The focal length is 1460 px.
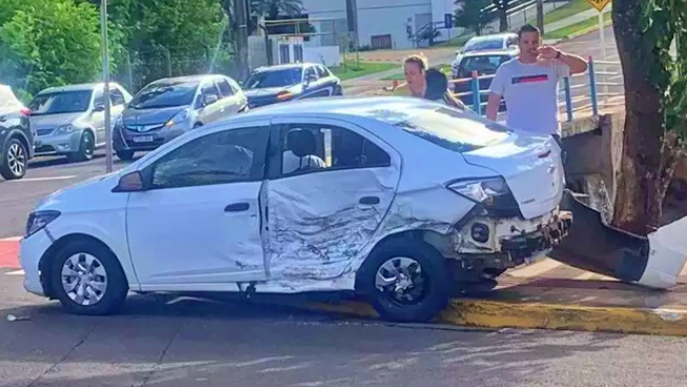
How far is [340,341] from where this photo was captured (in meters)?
10.0

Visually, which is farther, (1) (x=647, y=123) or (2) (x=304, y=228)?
(1) (x=647, y=123)

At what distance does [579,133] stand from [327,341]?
37.0ft

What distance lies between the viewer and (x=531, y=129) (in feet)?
42.0

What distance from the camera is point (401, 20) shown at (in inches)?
3142

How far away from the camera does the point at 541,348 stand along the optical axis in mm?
9582

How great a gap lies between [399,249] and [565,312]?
1.23 m

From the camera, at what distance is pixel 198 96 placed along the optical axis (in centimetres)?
3168

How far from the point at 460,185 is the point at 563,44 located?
49.1 metres

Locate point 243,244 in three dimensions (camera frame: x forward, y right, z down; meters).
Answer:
(10.81, -0.74, 0.38)

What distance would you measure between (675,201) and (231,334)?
16.5 m

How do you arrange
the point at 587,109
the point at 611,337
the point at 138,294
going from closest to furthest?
the point at 611,337
the point at 138,294
the point at 587,109

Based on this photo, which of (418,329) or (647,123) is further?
(647,123)

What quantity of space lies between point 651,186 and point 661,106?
0.73 metres

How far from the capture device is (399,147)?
34.3 ft

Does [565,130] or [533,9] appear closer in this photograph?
[565,130]

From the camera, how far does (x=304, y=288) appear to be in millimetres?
10675

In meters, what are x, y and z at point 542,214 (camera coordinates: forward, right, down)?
(10.50, 1.42, 0.15)

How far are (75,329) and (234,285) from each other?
125cm

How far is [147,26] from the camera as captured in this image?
158 feet

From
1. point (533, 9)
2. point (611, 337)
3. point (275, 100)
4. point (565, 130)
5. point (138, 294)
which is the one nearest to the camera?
point (611, 337)

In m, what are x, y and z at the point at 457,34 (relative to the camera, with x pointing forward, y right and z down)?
(76.94, 5.93, -8.30)

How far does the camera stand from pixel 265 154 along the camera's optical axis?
1086cm
